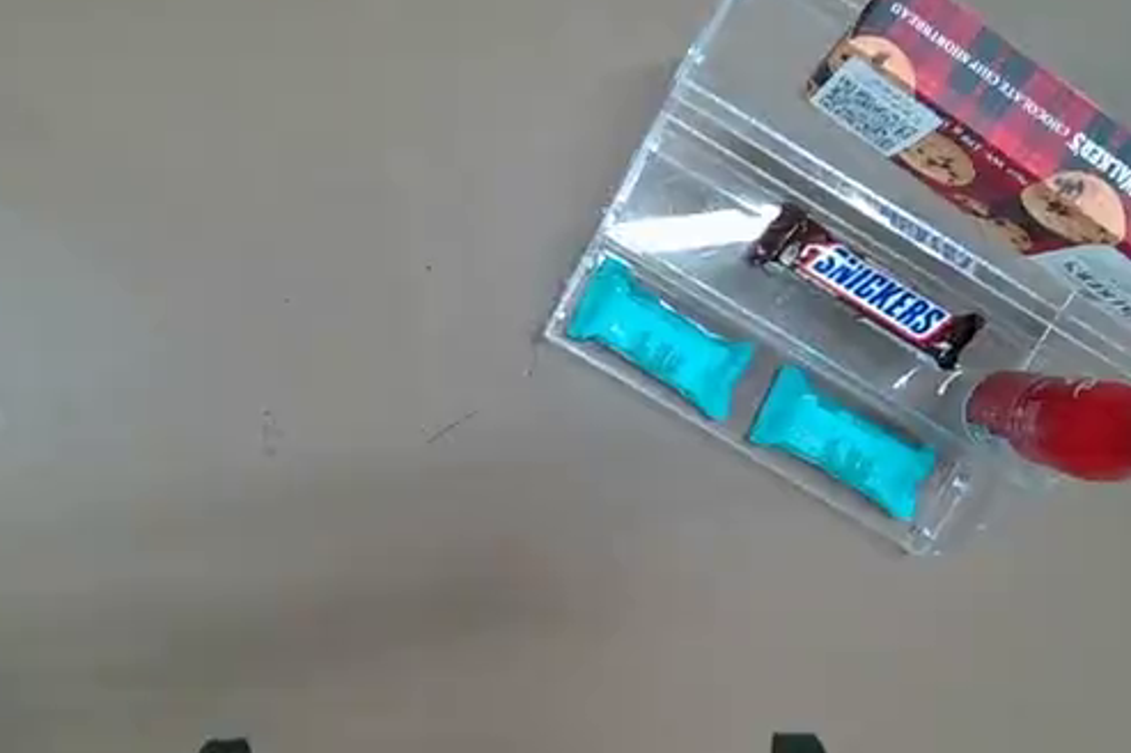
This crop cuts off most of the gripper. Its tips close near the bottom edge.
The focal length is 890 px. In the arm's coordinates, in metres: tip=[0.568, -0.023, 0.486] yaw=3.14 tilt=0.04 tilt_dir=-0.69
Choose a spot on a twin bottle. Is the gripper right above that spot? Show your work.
Twin bottle: pixel (1106, 432)
Where the gripper would land: (579, 442)
Gap right in the picture: about 0.255 m
Gap up in the picture: about 0.024 m
Picture right, in the arm's axes = (cos(yaw), sin(yaw)) = (cos(3.14), sin(3.14)) = (-1.000, 0.002)
Picture up, in the arm's axes = (-sin(yaw), cos(yaw)) = (-0.002, -1.000)
Move = gap right * picture right + gap up * picture up = 0.255 * (-1.000, 0.002) + 0.024 * (-0.002, -1.000) = (-0.255, -0.023) m
Goal = tip + move = (0.568, -0.023) + (-0.255, -0.023) = (0.313, -0.046) m
Length of the move = sqrt((-0.255)^2 + (-0.023)^2) = 0.256 m
Lined up (within 0.02 m)? 0.256 >= 0.02, so no
